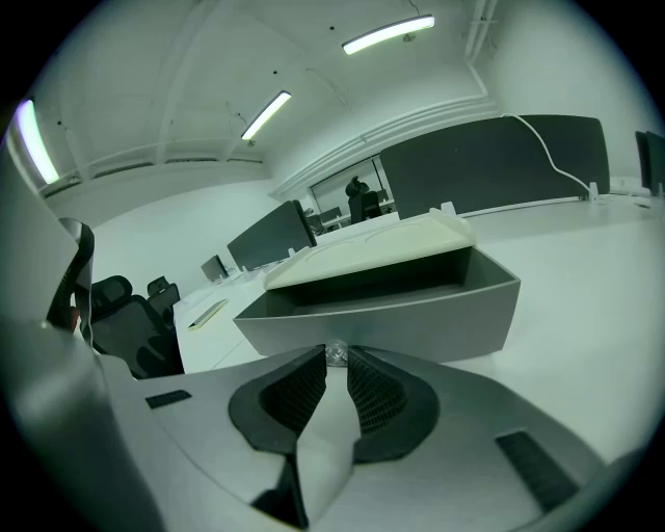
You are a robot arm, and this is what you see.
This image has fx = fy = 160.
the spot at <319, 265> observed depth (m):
0.19
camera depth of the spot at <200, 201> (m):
2.35
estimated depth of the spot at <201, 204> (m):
2.36
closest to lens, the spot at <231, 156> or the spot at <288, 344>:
spot at <288, 344>
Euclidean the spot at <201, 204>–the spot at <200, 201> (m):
0.07
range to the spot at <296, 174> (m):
3.17
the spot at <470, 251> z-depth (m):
0.11
